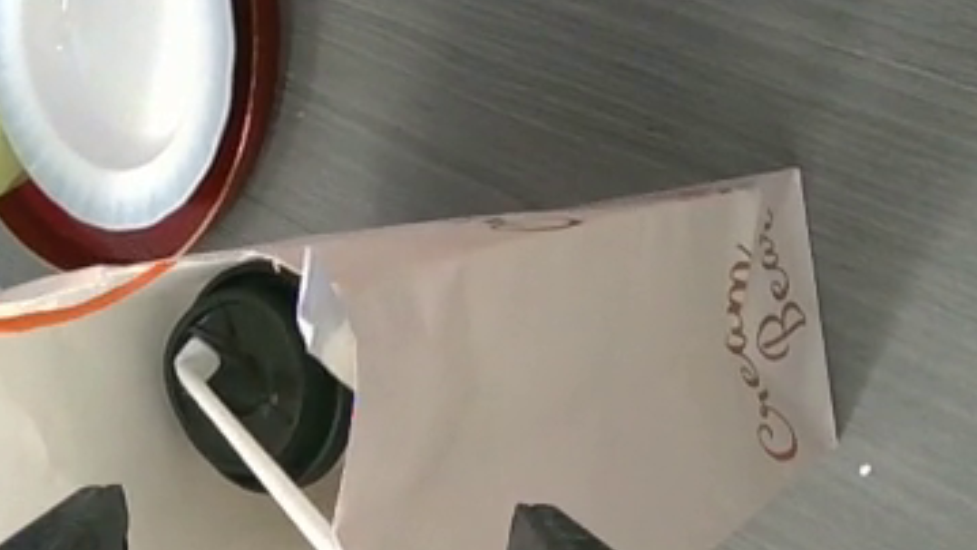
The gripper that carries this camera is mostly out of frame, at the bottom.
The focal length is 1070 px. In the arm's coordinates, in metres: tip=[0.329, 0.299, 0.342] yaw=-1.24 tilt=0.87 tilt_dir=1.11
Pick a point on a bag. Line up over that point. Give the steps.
Bag: pixel (610, 363)
Going straight down, the gripper lands at: (892, 250)
Offset right in the picture ≈ -0.033 m
Offset up in the picture ≈ -0.017 m
Picture right, in the arm's axes = (cos(yaw), sin(yaw)) = (cos(-1.24), sin(-1.24)) = (0.325, -0.946)
Picture up, in the arm's axes = (-sin(yaw), cos(yaw)) = (0.946, 0.325)
Move = offset right × picture right + offset up × picture up = -0.033 × (0.325, -0.946) + (-0.017) × (0.946, 0.325) = (-0.027, 0.026) m
Target = tip + move = (0.329, 0.299) + (-0.027, 0.026) = (0.302, 0.325) m
Length of the move = √((-0.027)² + 0.026²) = 0.037 m
Lined up to begin with (within 0.02 m)? 0.037 ≥ 0.02, so no
